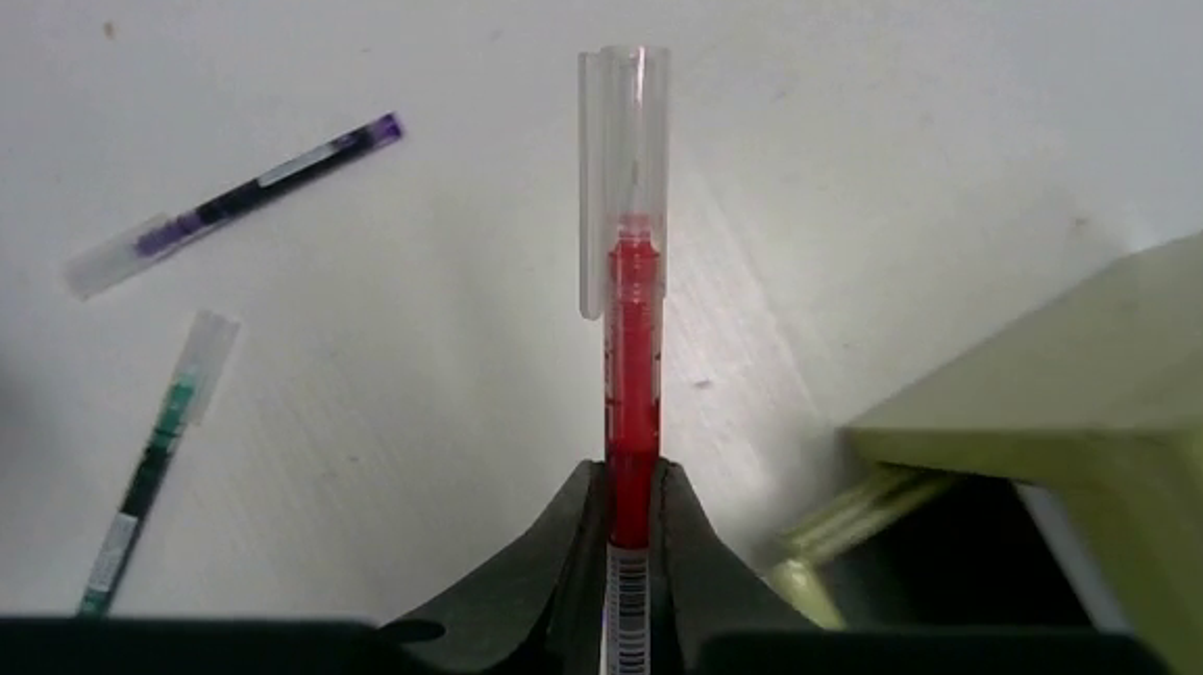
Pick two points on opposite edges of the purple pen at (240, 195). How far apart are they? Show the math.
Real size: about 14.3 cm
Endpoints: (69, 284), (394, 117)
Apparent size = sqrt((394 - 69)^2 + (284 - 117)^2) = 365 px
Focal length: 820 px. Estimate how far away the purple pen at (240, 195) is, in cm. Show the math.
Distance = focal length * real size / apparent size = 820 * 14.3 / 365 = 32.1 cm
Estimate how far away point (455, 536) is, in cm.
32.2
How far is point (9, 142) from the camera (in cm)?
31.8
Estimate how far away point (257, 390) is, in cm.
32.0
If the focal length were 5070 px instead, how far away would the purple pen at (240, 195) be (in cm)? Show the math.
Distance = focal length * real size / apparent size = 5070 * 14.3 / 365 = 198.6 cm
